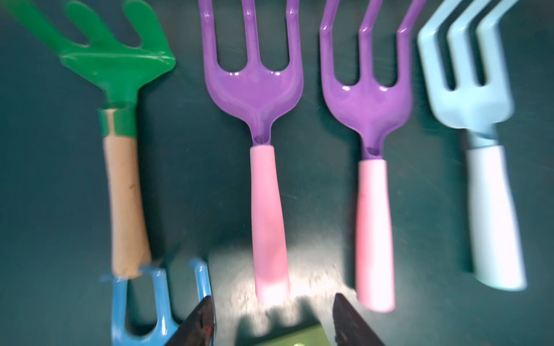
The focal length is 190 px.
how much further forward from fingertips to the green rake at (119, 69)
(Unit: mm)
84 millimetres

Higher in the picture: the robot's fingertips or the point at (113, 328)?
The robot's fingertips

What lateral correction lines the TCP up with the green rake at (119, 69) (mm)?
Left 103 millimetres

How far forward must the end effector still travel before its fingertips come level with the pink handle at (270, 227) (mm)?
42 millimetres

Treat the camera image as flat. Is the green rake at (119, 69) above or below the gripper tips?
Above

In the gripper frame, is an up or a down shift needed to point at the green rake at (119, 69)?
Up

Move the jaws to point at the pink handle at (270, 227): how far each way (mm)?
Left 3 millimetres / up 1 millimetre

